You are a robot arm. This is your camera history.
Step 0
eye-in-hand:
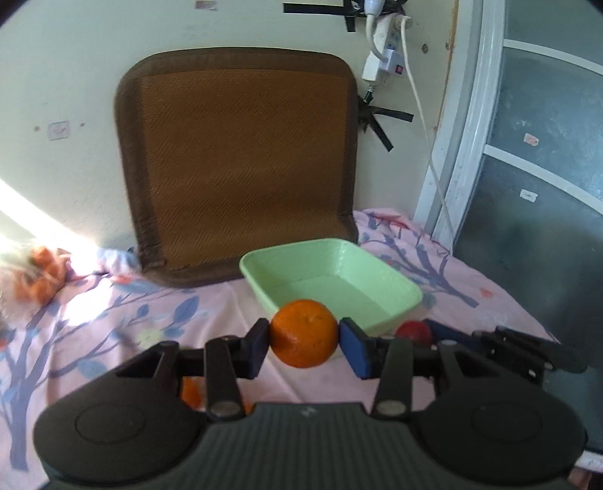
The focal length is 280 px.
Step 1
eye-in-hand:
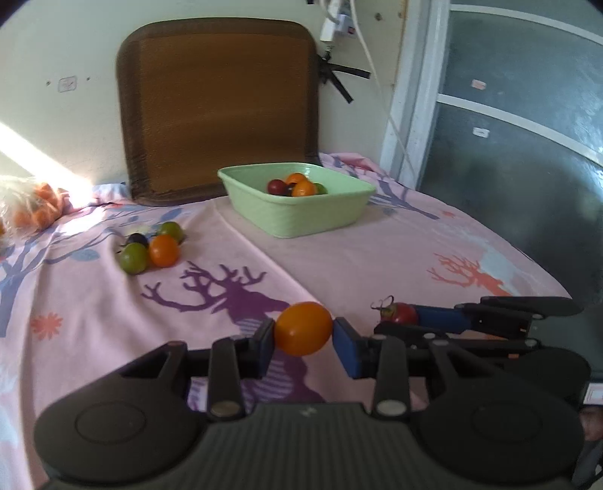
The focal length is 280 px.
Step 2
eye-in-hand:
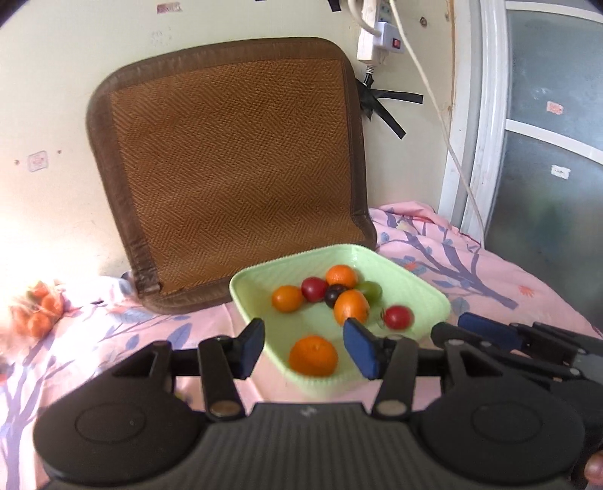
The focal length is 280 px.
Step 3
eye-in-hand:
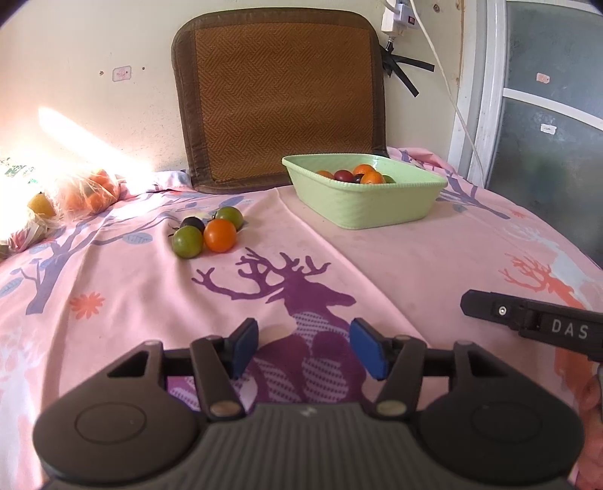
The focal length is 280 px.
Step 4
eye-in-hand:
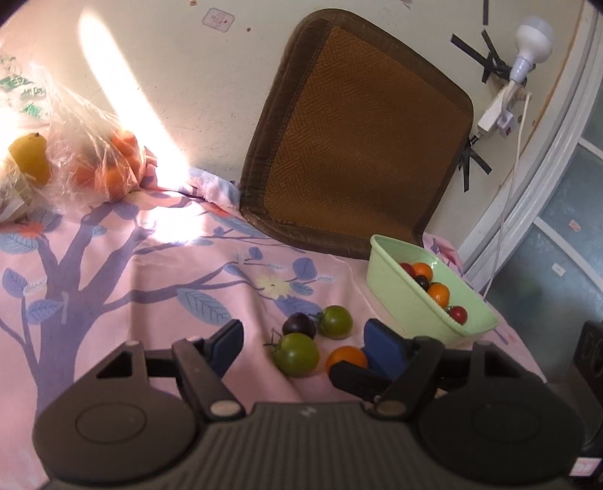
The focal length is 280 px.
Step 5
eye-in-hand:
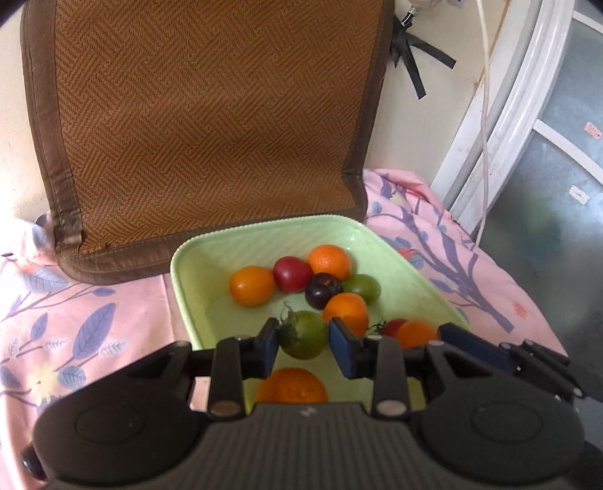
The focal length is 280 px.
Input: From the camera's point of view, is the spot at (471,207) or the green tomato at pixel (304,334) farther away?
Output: the spot at (471,207)
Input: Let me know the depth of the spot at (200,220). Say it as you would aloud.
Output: two hundred sixty-four millimetres
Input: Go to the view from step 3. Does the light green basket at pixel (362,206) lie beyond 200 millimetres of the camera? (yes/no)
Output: yes
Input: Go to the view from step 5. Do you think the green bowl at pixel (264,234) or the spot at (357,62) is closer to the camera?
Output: the green bowl at pixel (264,234)
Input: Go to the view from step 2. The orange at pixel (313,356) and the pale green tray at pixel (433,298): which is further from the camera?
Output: the pale green tray
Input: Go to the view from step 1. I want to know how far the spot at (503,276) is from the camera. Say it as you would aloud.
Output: three hundred twenty-three millimetres
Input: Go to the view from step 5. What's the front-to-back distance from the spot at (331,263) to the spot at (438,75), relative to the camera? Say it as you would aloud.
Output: one hundred twelve millimetres
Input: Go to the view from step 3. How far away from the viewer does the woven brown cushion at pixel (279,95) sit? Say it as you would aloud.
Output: four hundred twenty-six millimetres
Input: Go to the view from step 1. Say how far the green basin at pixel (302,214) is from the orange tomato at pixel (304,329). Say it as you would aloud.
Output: one hundred eighty-three millimetres
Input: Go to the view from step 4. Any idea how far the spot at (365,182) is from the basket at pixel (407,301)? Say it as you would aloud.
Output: two hundred twenty-three millimetres
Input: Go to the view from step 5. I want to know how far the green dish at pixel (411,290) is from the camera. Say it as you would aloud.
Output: two hundred twenty millimetres
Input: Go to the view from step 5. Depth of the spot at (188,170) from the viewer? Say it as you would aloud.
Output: two hundred fifty-seven millimetres
